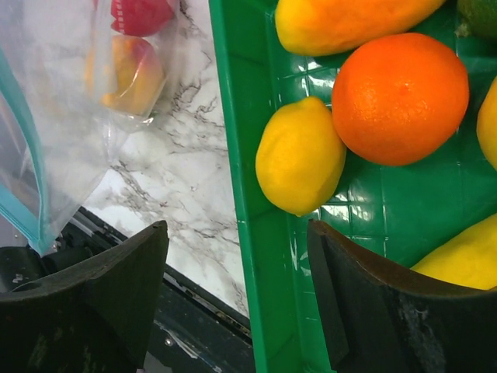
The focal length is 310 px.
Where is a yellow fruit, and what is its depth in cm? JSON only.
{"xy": [300, 151], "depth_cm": 20.1}
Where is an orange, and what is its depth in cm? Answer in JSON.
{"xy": [401, 97], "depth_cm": 15.6}
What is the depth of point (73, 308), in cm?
7.0
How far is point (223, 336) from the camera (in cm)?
35.7
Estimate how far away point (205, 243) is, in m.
0.349
